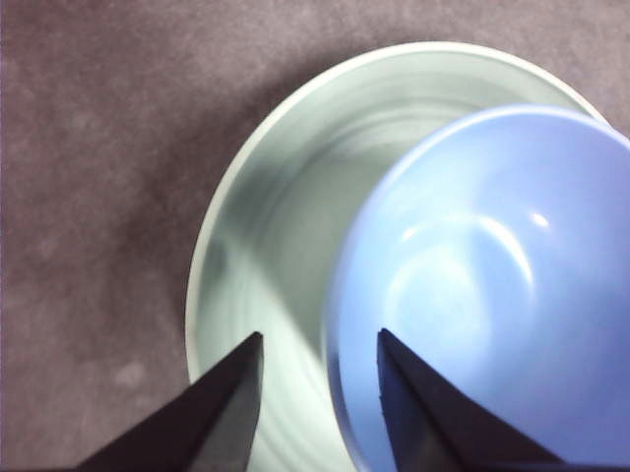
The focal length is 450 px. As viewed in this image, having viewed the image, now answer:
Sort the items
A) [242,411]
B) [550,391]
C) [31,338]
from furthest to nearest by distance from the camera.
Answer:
[550,391] → [31,338] → [242,411]

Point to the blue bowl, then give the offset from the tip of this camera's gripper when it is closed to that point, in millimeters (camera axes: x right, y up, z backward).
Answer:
(492,296), offset (68, 5, -59)

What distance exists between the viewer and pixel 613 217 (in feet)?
0.54

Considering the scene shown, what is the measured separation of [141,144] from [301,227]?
6.6cm

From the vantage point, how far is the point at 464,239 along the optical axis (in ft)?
0.59

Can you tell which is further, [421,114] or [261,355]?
[421,114]

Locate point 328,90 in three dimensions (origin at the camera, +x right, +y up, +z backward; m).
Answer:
(0.002, 0.051, -0.157)

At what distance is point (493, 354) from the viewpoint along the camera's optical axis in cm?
18.1

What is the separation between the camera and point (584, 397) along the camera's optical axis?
0.17 m

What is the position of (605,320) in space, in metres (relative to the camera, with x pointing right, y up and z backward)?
(0.107, -0.032, -0.170)

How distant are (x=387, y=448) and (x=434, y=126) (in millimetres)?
125

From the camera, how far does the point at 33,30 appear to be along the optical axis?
0.15m

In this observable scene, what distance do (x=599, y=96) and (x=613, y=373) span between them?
135mm

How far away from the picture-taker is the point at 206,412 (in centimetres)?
8.1

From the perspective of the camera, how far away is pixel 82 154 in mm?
157

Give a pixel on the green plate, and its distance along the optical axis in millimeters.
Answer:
(277, 226), 166 millimeters

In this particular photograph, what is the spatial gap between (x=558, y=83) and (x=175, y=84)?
151 mm

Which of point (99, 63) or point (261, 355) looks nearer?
point (261, 355)

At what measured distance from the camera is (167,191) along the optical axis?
6.44 inches
